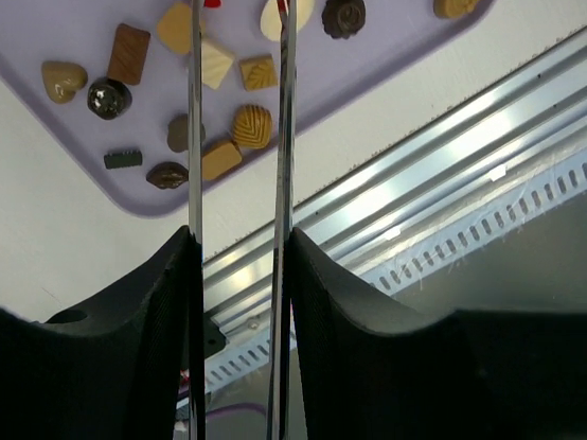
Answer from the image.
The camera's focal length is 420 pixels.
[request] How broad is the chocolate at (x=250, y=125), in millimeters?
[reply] Approx. 28 millimeters.
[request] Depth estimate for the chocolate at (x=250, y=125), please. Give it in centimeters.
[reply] Approx. 28.5 centimeters.
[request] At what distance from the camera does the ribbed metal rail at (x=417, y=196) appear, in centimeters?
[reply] Approx. 33.9 centimeters.
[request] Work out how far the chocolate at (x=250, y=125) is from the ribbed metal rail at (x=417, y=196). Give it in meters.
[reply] Approx. 0.155 meters.
